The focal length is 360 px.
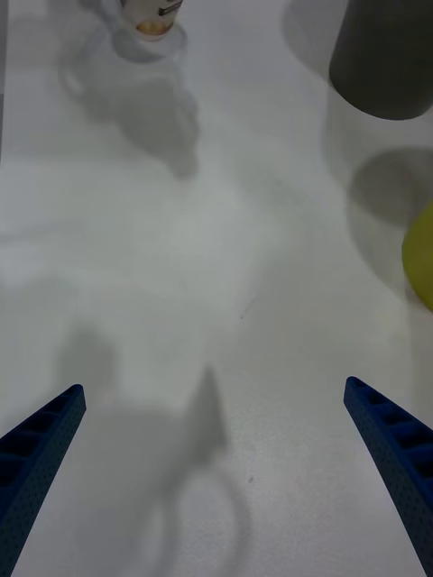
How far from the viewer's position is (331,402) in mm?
327

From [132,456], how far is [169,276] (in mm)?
165

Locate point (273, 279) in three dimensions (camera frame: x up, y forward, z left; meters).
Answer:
(0.013, 0.368, -0.063)

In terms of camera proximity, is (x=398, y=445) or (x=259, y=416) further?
(x=259, y=416)

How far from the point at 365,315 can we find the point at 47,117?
1.377 ft

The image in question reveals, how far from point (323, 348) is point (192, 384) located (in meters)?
0.133

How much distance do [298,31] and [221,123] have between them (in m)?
0.250

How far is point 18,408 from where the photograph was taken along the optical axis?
0.291 m

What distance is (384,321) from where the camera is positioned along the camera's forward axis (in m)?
0.368

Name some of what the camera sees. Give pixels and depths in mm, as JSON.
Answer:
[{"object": "gray bin", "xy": [386, 63], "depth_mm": 424}]

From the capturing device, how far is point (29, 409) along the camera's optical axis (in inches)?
11.49

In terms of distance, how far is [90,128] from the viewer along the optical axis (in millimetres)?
410

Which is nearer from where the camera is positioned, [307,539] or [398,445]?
[398,445]

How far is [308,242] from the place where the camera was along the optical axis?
392 millimetres

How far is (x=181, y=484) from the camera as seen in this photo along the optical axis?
0.284 metres

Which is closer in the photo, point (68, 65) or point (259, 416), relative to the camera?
point (259, 416)

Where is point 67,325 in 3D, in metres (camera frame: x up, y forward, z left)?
(-0.031, 0.321, 0.132)

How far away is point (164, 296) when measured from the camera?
345 millimetres
